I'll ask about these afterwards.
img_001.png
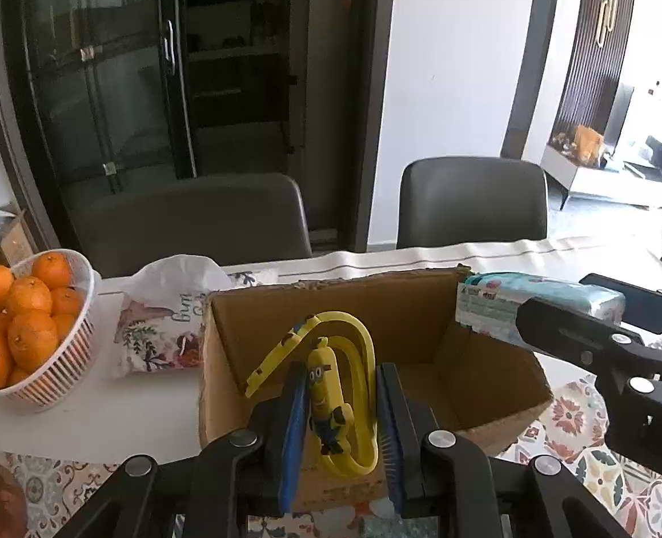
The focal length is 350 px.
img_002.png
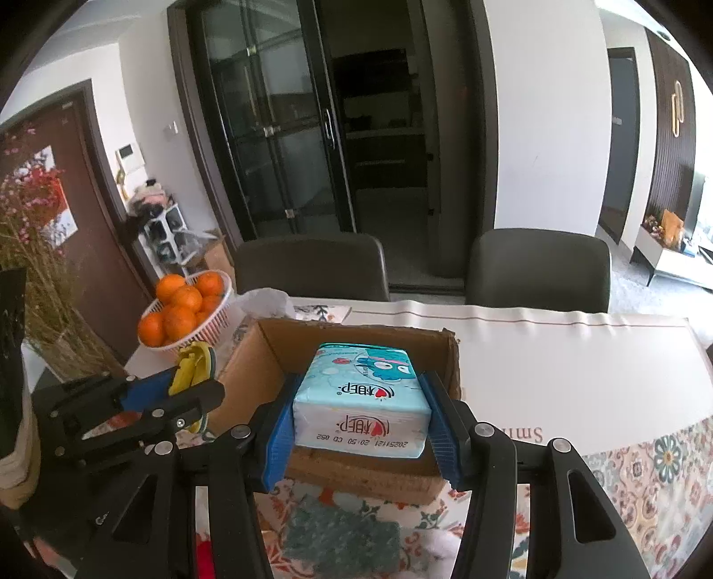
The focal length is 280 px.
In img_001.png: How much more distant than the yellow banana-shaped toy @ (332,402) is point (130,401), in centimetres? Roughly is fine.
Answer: Something like 24 cm.
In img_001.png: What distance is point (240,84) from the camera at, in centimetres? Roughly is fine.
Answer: The depth is 264 cm.
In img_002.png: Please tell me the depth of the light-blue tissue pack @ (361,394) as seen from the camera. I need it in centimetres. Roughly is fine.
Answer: It's roughly 10 cm from the lens.
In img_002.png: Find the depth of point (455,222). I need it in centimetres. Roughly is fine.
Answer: Somewhere near 145 cm.
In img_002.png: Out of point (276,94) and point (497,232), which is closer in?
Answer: That's point (497,232).
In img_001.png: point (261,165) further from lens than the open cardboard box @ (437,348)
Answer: Yep.
